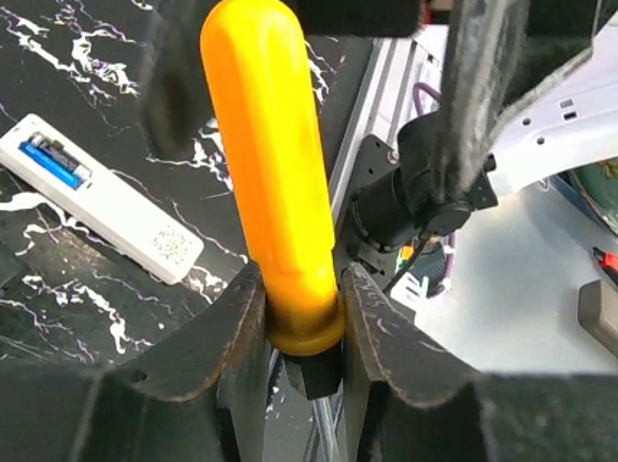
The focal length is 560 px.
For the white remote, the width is 38 mm.
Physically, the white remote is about 148 mm in length.
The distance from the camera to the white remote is 366 mm.
